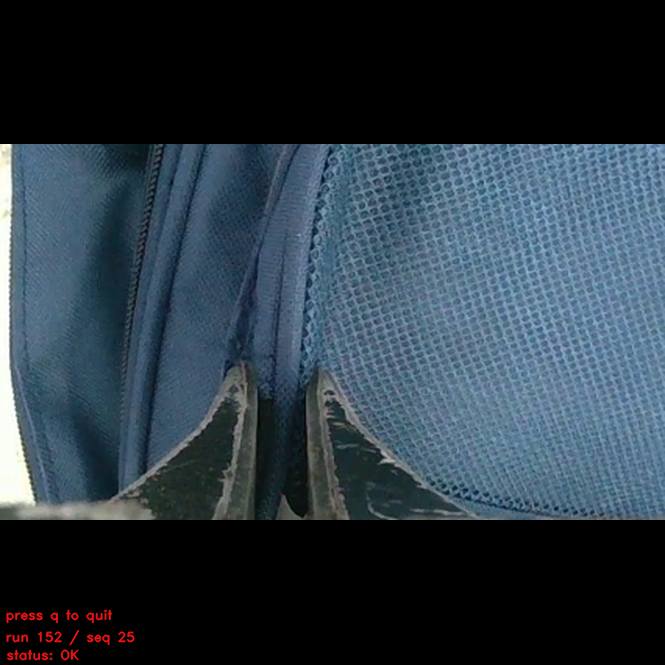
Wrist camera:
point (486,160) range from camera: 0.141 meters
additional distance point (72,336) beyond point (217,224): 0.034 meters
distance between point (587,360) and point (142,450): 0.107 meters
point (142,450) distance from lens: 0.160 meters
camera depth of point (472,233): 0.145 meters
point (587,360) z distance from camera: 0.163 meters
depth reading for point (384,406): 0.151 meters
